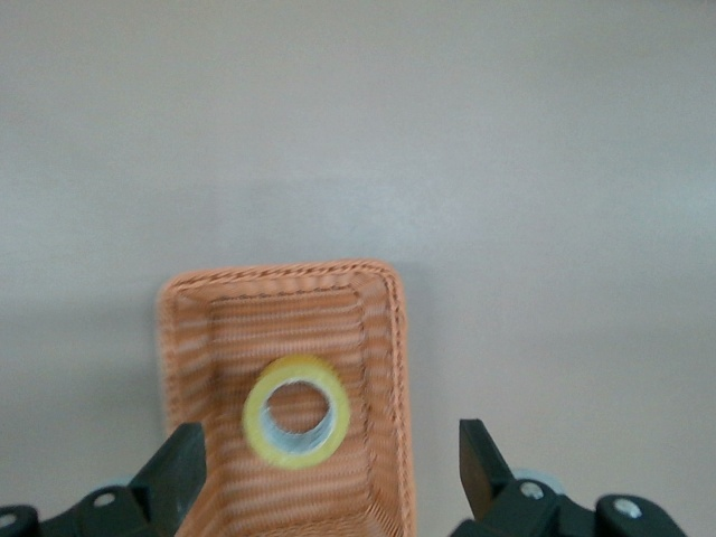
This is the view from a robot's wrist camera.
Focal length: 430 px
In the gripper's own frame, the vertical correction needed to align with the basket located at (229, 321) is 34 mm down.
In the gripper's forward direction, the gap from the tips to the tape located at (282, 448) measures 286 mm.
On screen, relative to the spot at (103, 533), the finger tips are higher.
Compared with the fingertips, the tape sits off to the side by 71 mm left.
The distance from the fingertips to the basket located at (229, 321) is 345 mm.
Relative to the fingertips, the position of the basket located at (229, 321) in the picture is higher.
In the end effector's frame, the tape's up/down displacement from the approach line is 167 mm down.
